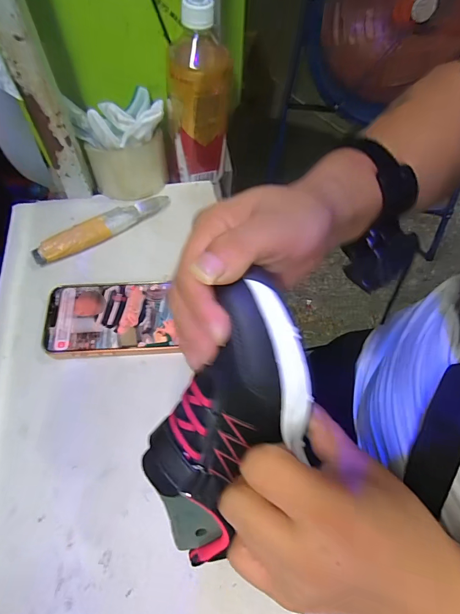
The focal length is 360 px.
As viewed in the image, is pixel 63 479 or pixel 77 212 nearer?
pixel 63 479

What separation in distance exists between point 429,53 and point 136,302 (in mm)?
1519

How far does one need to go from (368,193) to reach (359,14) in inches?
57.85

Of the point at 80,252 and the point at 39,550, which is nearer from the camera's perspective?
the point at 39,550

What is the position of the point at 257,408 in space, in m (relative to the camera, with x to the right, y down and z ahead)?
(0.014, 0.059, 0.200)

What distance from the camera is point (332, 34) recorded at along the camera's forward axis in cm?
137.8

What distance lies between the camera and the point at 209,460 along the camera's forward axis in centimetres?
20.6

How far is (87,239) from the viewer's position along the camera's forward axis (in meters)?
0.40

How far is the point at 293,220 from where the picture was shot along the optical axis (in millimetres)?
207

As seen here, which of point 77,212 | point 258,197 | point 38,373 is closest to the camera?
point 258,197

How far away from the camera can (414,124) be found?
0.31 m

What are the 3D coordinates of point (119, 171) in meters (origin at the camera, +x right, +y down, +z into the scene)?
(-0.143, -0.168, 0.458)

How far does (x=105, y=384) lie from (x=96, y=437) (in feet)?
0.16

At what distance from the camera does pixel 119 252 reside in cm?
41.5

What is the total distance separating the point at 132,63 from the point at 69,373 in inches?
14.25

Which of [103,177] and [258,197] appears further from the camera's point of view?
[103,177]

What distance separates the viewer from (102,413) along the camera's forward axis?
0.31 m

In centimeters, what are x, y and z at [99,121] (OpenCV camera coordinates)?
(-14.0, -19.2, 38.3)

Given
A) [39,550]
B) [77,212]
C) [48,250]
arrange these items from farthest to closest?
[77,212], [48,250], [39,550]

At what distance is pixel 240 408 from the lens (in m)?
0.20

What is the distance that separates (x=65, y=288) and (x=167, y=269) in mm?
111

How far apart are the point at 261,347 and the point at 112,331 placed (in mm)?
199

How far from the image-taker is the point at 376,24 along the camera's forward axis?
4.358 ft
